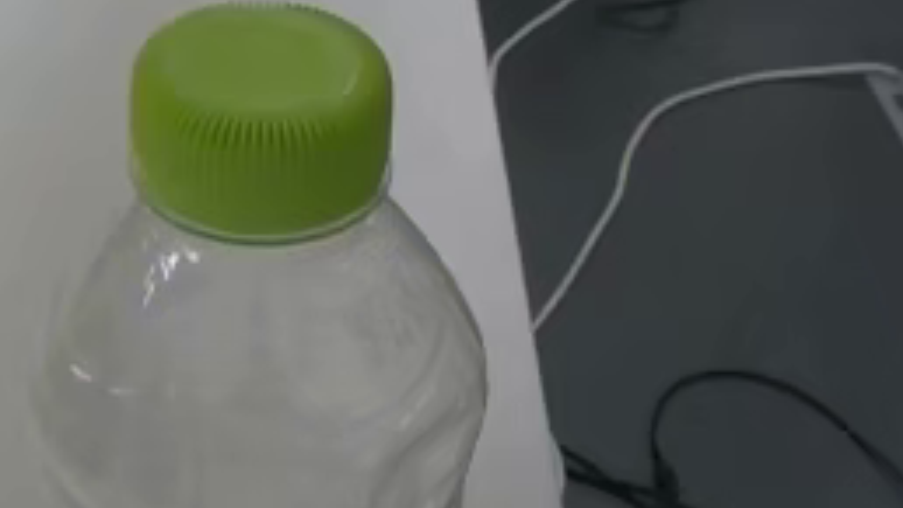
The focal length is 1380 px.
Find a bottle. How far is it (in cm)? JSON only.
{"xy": [264, 425], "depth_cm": 17.4}
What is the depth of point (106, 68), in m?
0.525
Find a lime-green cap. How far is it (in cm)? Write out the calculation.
Pixel: (253, 124)
Edges: (131, 122), (390, 122)
Span in pixels = 390 - 131 = 259 px
Physical span: about 3.0 cm
Depth = focal length * physical span / span in pixels = 1380 * 3.0 / 259 = 16.0 cm
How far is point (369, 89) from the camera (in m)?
0.159
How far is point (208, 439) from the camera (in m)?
0.175
